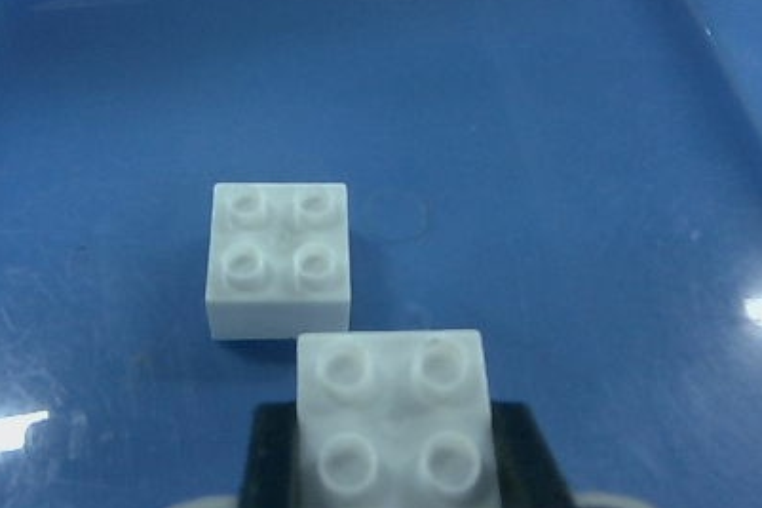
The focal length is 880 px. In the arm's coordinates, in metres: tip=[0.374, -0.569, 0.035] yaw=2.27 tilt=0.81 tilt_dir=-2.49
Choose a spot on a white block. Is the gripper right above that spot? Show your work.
White block: pixel (278, 238)
Where the gripper would land: (391, 457)
Gap right in the image: about -0.021 m
Gap up in the image: about 0.054 m
Image right, in the arm's axes = (cos(yaw), sin(yaw)) = (cos(2.27), sin(2.27)) = (-0.644, 0.765)
Image up, in the arm's axes = (-sin(yaw), cos(yaw)) = (-0.765, -0.644)
Move = gap right * image right + gap up * image up = -0.021 * (-0.644, 0.765) + 0.054 * (-0.765, -0.644) = (-0.028, -0.051) m
Goal = tip + move = (0.374, -0.569) + (-0.028, -0.051) = (0.346, -0.620) m
Length of the move = sqrt((-0.028)^2 + (-0.051)^2) = 0.058 m
Lined up (within 0.02 m)? 0.058 >= 0.02, so no
